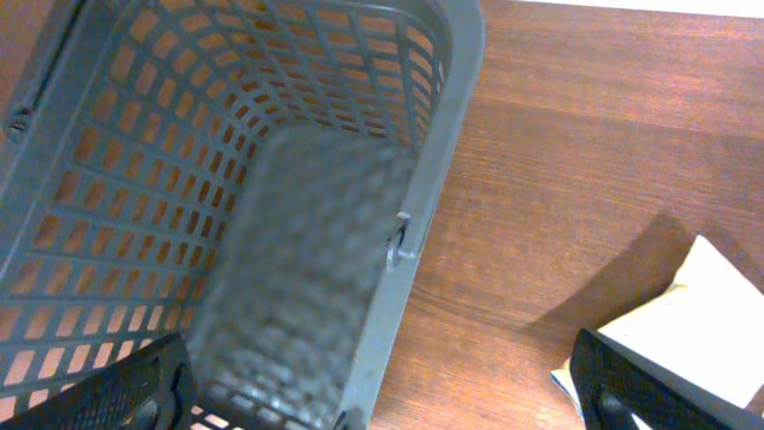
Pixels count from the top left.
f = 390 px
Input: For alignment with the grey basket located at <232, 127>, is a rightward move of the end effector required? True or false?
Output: false
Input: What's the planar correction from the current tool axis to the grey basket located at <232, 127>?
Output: Move 17.8 cm left and 3.5 cm down.
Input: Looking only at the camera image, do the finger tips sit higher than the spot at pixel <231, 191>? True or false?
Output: False.
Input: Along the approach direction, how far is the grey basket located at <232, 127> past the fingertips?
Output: 38.6 cm in the pointing direction.
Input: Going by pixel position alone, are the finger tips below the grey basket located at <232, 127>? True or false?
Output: True.
